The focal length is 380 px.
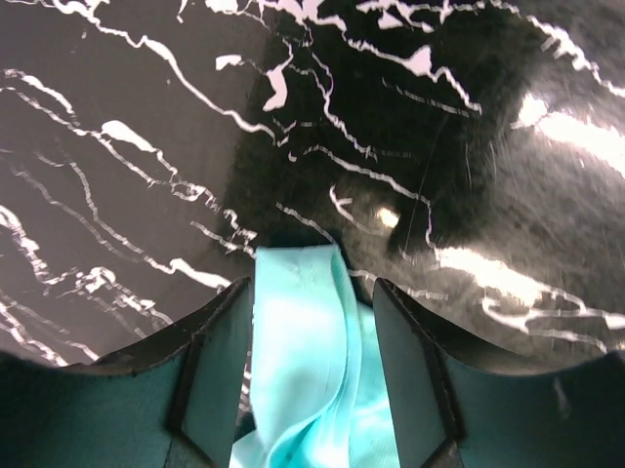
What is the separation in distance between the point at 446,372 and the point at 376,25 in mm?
102

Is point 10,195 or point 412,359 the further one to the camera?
point 10,195

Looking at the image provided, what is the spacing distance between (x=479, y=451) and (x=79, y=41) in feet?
0.622

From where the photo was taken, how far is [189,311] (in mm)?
219

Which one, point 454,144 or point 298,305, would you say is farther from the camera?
point 298,305

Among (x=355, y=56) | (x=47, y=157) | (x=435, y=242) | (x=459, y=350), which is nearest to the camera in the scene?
(x=459, y=350)

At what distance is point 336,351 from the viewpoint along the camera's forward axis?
172mm

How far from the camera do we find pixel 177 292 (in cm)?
21.4

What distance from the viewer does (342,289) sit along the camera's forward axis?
165 millimetres

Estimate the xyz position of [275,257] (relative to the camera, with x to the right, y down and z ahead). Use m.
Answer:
(-0.018, 0.009, 0.167)

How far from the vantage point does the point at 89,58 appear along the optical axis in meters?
0.155

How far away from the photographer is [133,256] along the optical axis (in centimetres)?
21.1

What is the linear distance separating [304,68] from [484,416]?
0.116 metres

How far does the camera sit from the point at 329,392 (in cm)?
17.5

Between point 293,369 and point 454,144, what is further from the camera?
point 293,369

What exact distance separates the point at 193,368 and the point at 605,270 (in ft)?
0.457

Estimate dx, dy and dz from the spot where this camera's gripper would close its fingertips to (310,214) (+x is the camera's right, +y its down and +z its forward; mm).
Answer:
(-1, -29, 11)

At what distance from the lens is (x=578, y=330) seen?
14.8 cm

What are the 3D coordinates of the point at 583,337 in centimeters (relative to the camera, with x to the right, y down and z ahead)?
(10.6, 3.9, 15.0)

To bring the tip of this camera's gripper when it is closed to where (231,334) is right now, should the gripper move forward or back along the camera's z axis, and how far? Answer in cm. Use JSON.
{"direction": "back", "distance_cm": 3.6}

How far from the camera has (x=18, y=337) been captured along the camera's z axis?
31.1 cm

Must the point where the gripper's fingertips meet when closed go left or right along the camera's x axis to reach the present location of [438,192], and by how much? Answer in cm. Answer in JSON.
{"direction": "right", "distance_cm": 4.6}

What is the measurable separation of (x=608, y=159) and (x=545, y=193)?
0.019 meters

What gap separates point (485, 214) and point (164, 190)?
13.9 centimetres

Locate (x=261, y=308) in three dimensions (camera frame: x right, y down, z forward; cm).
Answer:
(-2.5, 3.2, 17.5)

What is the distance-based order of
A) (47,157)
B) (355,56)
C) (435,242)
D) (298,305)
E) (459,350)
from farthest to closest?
(47,157) > (298,305) > (435,242) > (355,56) > (459,350)

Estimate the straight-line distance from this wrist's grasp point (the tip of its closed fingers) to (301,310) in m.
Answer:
0.025
